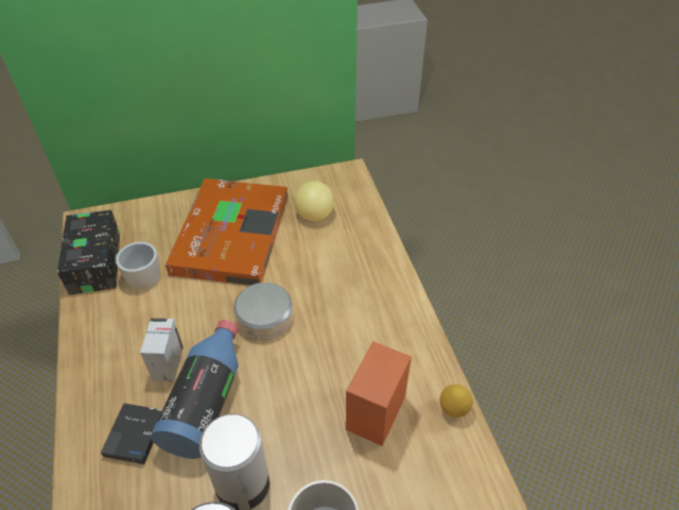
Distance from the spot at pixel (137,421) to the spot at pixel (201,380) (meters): 0.11
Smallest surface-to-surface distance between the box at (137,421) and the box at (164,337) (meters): 0.04
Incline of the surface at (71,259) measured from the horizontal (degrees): 0
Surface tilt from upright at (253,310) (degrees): 90
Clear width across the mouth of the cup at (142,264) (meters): 0.05
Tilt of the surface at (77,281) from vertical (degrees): 0
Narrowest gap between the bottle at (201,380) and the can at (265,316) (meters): 0.01
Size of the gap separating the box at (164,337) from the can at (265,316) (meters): 0.08
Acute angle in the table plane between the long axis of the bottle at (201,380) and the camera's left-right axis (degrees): 77
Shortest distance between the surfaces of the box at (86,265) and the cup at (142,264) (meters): 0.01
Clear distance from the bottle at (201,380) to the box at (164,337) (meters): 0.02
